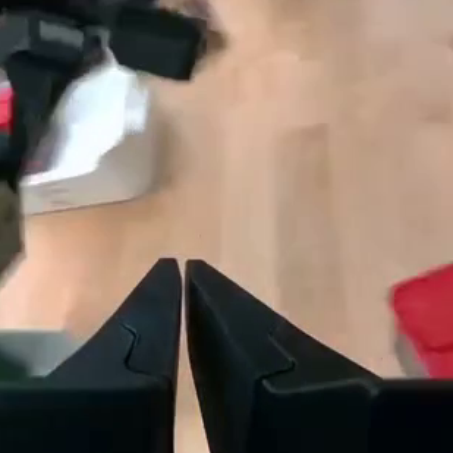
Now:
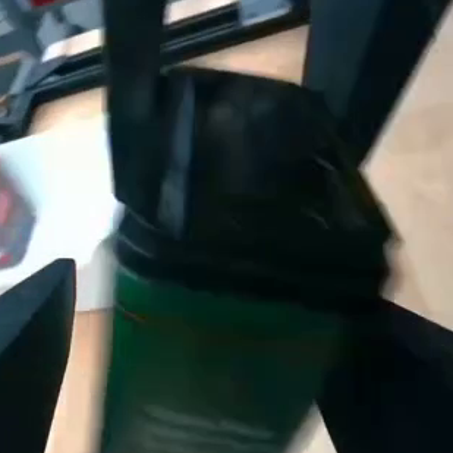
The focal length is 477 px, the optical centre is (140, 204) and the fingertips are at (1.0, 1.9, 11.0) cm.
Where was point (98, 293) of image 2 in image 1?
[103, 192]
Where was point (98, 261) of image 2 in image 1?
[105, 166]
